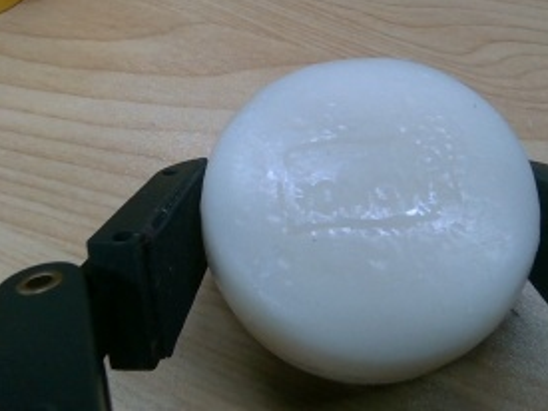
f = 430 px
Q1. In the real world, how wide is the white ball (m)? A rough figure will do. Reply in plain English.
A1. 0.06 m, roughly.

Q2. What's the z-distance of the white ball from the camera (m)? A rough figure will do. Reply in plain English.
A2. It's about 0.07 m away.

